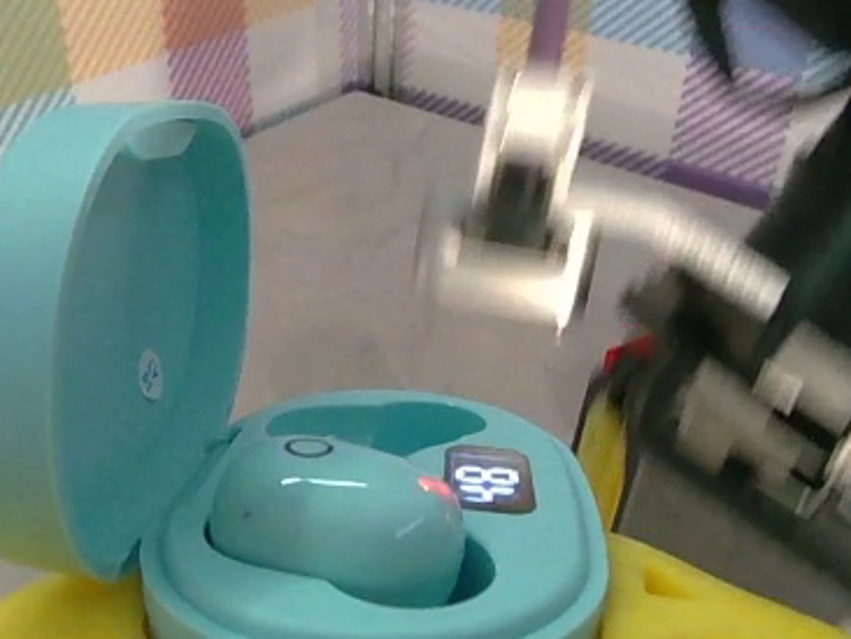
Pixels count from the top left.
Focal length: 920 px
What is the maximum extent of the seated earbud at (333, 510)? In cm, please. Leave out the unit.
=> 2.1
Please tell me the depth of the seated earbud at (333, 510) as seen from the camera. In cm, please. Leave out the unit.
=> 6.9
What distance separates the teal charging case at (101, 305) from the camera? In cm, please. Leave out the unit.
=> 7.8
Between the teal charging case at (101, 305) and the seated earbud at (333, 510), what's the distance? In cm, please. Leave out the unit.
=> 2.7
